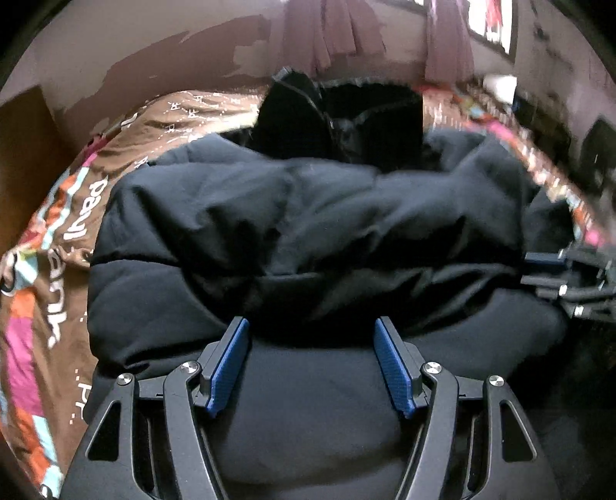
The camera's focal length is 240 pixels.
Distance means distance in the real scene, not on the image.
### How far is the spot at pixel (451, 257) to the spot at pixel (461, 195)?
4.4 centimeters

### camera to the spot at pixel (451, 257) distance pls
11.9 centimeters

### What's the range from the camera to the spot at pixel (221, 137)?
21.5 centimeters

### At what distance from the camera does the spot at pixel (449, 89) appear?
76.1 centimeters

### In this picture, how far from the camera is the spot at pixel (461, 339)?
10.2 centimeters

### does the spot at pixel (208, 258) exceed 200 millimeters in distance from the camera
No

